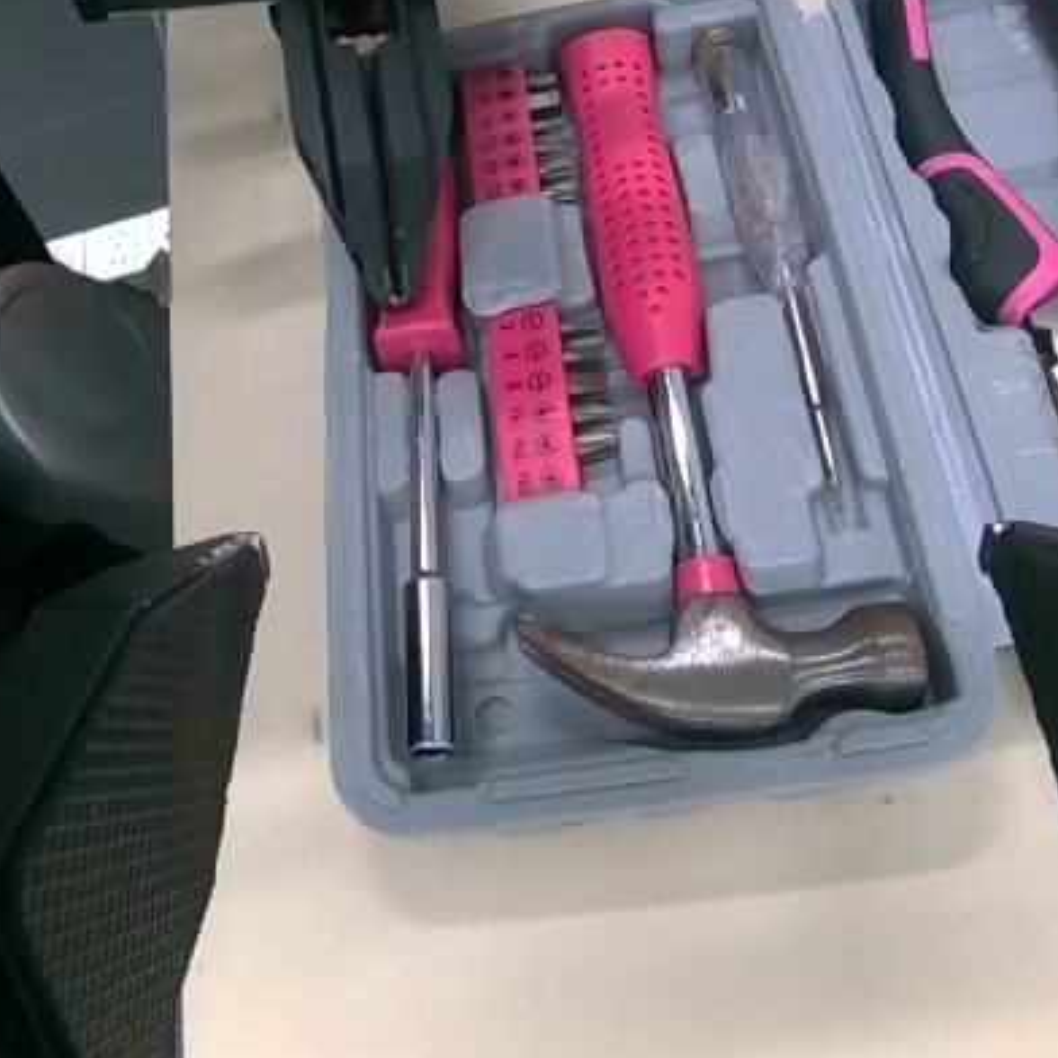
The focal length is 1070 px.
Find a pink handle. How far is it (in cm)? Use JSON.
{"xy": [646, 268], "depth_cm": 23.2}
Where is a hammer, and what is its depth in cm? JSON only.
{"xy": [738, 681], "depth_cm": 19.0}
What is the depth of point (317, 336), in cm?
27.0
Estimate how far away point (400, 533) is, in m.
0.225
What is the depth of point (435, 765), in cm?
20.6
